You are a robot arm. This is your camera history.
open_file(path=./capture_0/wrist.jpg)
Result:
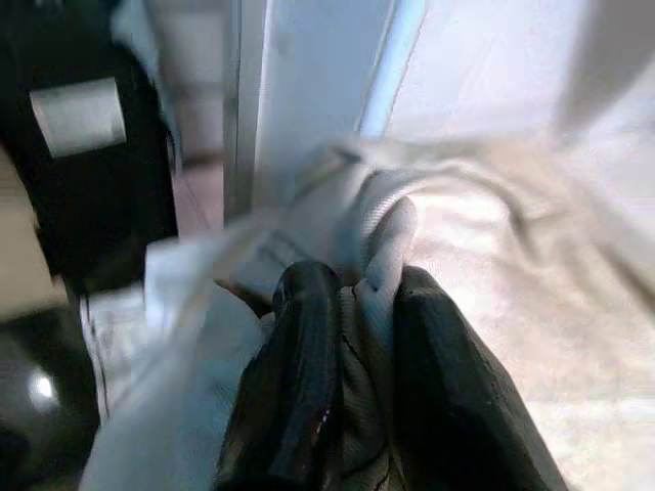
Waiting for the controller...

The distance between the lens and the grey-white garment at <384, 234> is 9 cm.
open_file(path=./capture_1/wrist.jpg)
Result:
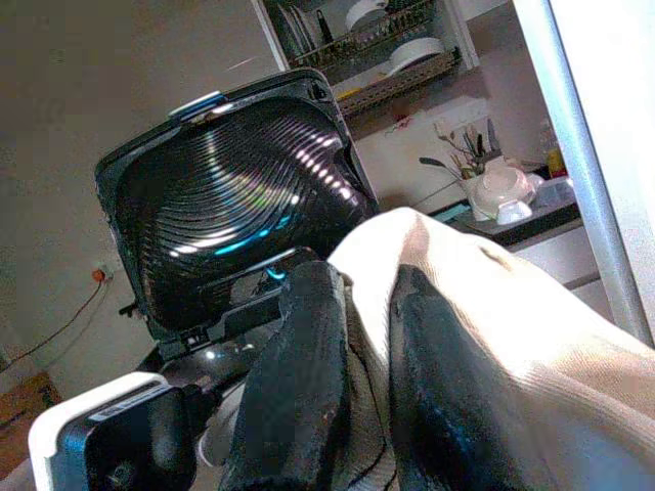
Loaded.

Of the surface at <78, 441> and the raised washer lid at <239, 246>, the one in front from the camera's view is the surface at <78, 441>.
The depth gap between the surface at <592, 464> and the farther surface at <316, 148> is 60 cm.
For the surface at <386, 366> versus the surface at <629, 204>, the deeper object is the surface at <629, 204>.
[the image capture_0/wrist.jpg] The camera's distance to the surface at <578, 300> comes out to 12 cm.
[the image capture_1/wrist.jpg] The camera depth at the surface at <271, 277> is 73 cm.
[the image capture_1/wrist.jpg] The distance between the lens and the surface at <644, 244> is 27 cm.
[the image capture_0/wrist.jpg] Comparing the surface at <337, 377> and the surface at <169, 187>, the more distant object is the surface at <169, 187>.
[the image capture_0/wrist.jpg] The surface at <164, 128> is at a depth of 41 cm.
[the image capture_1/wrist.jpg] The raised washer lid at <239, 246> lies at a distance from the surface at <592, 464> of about 67 cm.
